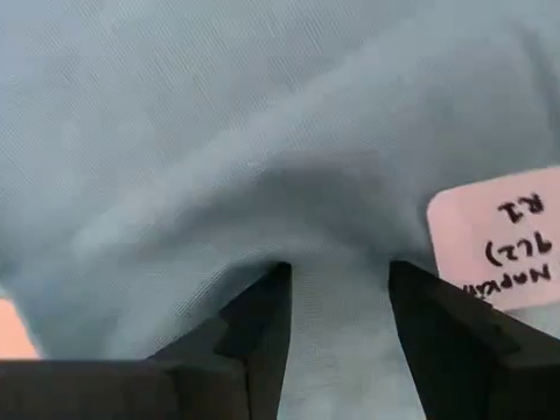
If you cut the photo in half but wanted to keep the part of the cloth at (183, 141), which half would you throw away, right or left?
right
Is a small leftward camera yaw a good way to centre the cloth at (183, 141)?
yes
